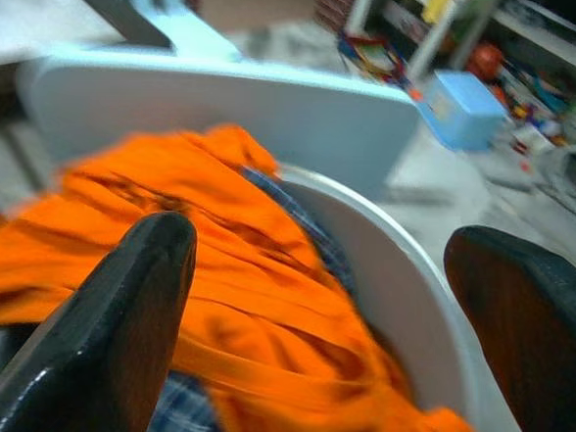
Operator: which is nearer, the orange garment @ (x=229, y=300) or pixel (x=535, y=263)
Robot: pixel (x=535, y=263)
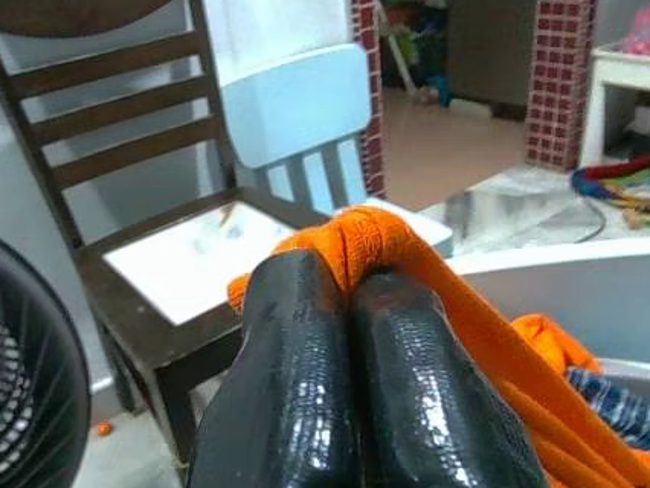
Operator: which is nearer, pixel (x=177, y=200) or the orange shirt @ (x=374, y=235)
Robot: orange shirt @ (x=374, y=235)
